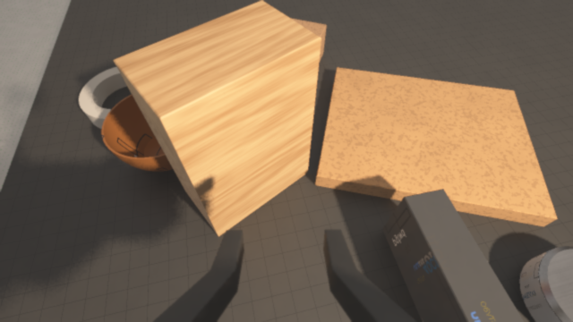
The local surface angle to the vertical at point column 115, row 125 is 11°.
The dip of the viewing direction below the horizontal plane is 54°.
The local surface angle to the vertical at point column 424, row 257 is 0°.
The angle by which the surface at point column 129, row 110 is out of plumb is 11°.
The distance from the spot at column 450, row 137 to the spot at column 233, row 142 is 27.5 cm.
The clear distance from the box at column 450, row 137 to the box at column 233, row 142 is 1.2 cm.
